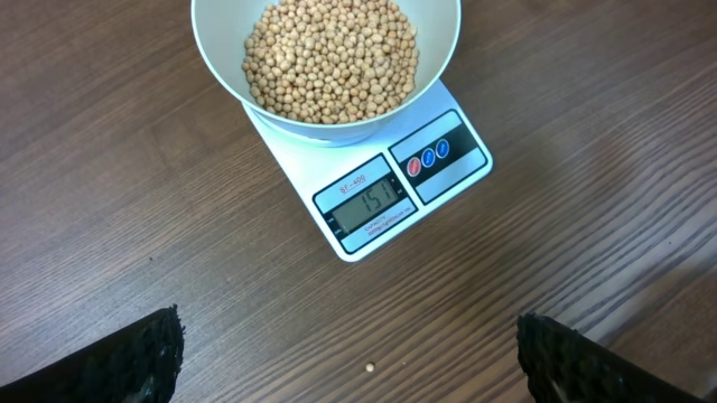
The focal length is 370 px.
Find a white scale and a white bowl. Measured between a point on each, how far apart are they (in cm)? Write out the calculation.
White scale: at (372, 184), depth ≈ 29.0 cm
White bowl: at (225, 18), depth ≈ 25.1 cm
Difference in the image plane ≈ 15.4 cm
Depth difference = 29.0 - 25.1 = 3.9 cm
Total distance = sqrt(difference in the image plane^2 + depth difference^2) = sqrt(15.4^2 + 3.9^2) = 15.9 cm
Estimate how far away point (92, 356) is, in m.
0.066
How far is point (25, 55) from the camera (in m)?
0.317
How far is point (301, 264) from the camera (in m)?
0.297
